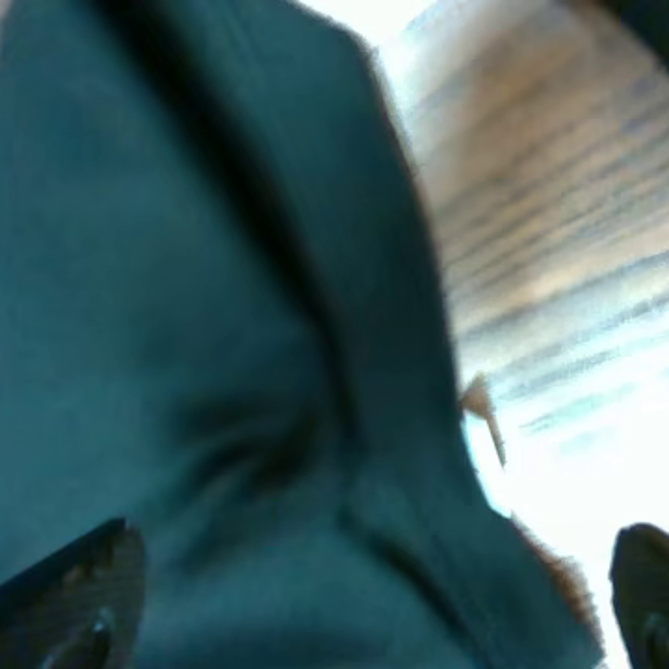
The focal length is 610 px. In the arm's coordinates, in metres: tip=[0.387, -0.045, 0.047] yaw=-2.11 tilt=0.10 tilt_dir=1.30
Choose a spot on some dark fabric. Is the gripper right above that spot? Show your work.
Dark fabric: pixel (116, 326)
Spot straight below the gripper: (398, 390)
Gap right in the picture ≈ -0.066 m
Gap up in the picture ≈ 0.012 m
Picture right, in the arm's axes = (cos(yaw), sin(yaw)) = (cos(-2.11), sin(-2.11)) = (-0.513, -0.858)
Picture up, in the arm's axes = (-sin(yaw), cos(yaw)) = (0.858, -0.513)
Move = gap right * picture right + gap up * picture up = -0.066 * (-0.513, -0.858) + 0.012 * (0.858, -0.513) = (0.044, 0.050) m
New position = tip + move = (0.387, -0.045) + (0.044, 0.050) = (0.431, 0.005) m
Length of the move = sqrt(0.044^2 + 0.050^2) = 0.067 m
Lined up (within 0.02 m)? 0.067 >= 0.02, so no
